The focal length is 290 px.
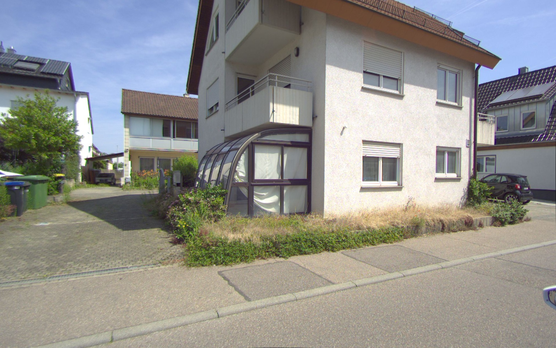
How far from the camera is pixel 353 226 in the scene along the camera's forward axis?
6.56 metres

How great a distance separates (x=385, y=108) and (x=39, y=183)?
11778 millimetres

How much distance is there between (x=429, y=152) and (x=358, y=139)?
3154mm

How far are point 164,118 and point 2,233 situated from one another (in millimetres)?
20697

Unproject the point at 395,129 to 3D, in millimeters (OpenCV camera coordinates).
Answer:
(3506, -1372, 8698)

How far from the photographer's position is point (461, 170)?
34.1 feet

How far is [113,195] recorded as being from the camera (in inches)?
515

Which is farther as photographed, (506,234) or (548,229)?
(548,229)

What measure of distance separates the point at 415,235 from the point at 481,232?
2151 mm

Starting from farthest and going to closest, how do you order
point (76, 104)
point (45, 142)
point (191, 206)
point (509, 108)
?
point (76, 104), point (509, 108), point (45, 142), point (191, 206)

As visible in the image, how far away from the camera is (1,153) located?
55.8 ft

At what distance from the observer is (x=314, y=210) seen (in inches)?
296

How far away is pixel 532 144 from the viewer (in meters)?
19.1

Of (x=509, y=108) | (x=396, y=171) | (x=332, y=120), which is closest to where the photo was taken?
(x=332, y=120)

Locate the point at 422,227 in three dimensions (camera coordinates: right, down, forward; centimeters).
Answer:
(374, 130, 748)

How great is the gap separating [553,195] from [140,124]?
29.6 meters

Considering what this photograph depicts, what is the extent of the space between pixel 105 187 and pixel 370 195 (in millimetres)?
16654

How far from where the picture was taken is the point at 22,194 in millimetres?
8518

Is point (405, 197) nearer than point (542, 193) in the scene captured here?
Yes

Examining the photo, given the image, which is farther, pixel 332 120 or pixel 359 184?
pixel 359 184

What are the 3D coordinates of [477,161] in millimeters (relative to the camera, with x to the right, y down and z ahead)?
(15188, -1047, 21878)

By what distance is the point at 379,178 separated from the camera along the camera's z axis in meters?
8.61

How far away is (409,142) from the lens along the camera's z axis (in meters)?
8.98
